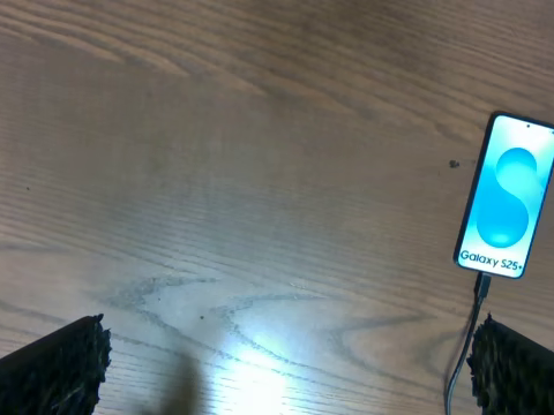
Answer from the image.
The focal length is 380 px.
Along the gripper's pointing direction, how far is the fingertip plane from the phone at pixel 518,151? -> Approximately 28.9 cm.
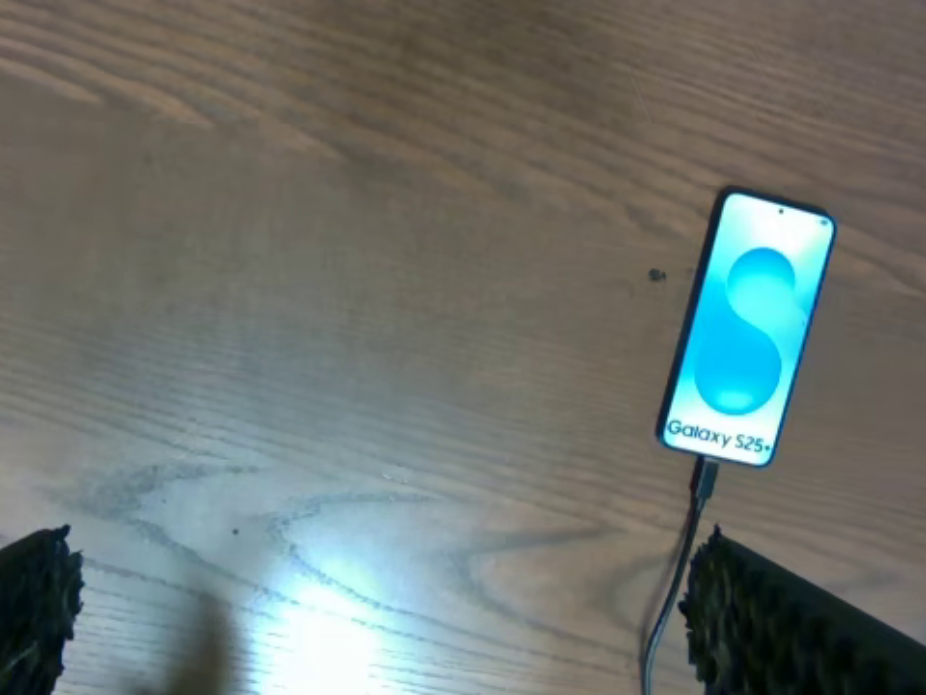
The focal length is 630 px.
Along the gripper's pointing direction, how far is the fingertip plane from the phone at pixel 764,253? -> Approximately 29.0 cm.
